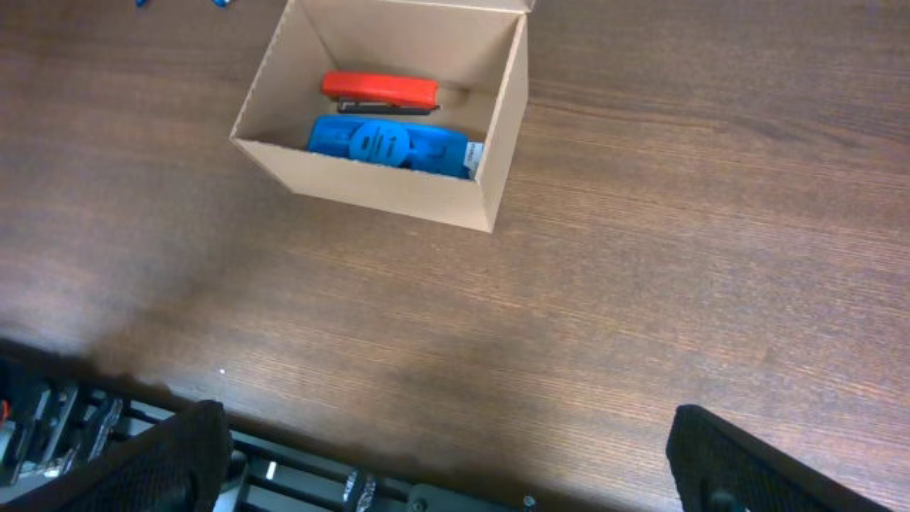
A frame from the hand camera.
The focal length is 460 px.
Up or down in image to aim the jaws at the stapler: up
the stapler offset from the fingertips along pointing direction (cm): 35.2
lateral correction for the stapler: left
